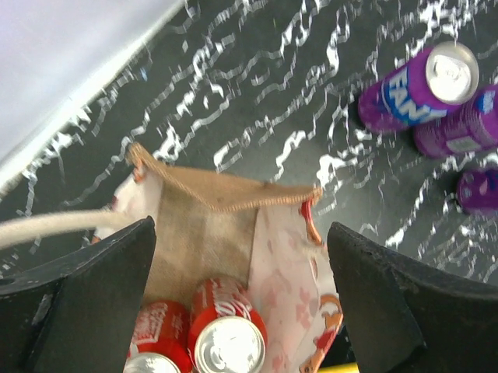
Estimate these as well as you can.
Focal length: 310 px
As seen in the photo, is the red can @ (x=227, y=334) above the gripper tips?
No.
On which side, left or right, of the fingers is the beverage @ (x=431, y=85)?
Should be right.
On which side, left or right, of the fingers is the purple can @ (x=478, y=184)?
Should be right.
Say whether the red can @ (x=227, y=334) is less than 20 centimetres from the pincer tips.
Yes
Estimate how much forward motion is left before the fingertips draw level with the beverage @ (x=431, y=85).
16.1 centimetres.
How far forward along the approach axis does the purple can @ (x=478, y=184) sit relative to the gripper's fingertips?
It's 15.3 centimetres.
